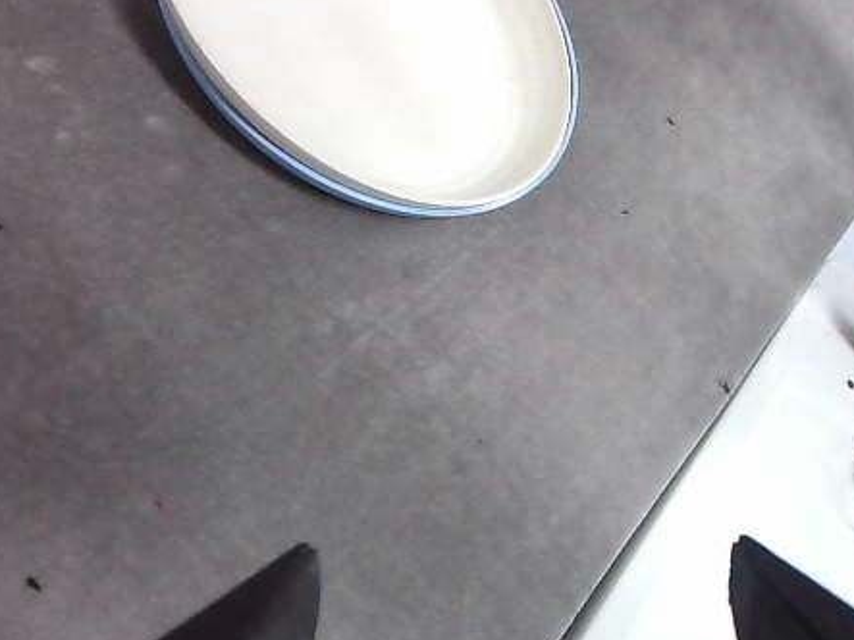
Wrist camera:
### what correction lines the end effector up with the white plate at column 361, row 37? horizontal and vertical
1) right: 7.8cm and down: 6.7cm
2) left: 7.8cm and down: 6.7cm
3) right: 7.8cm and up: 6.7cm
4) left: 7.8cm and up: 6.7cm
4

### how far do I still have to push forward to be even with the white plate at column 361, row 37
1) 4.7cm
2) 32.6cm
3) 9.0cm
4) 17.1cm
2

